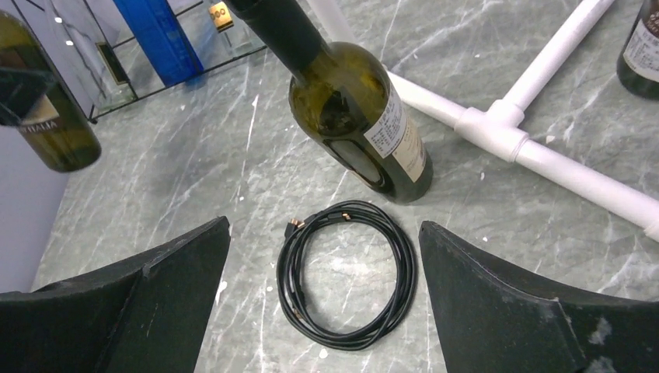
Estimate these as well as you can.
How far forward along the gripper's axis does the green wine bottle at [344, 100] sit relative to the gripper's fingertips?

0.102 m

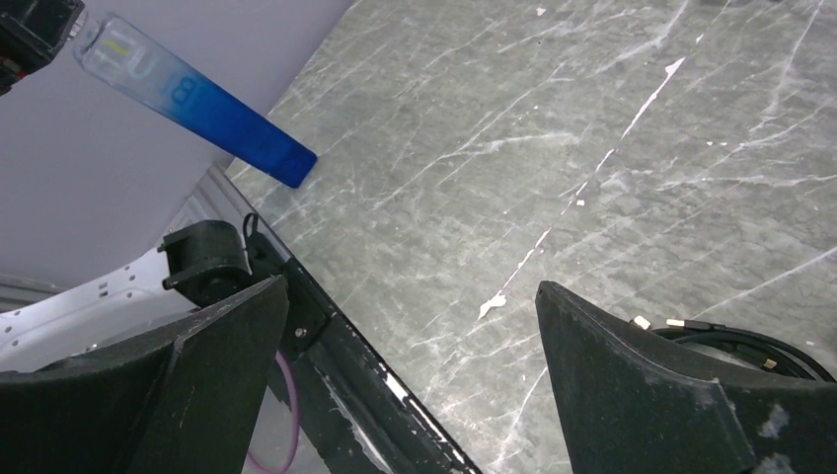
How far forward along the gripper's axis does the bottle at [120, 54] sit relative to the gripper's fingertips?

0.304 m

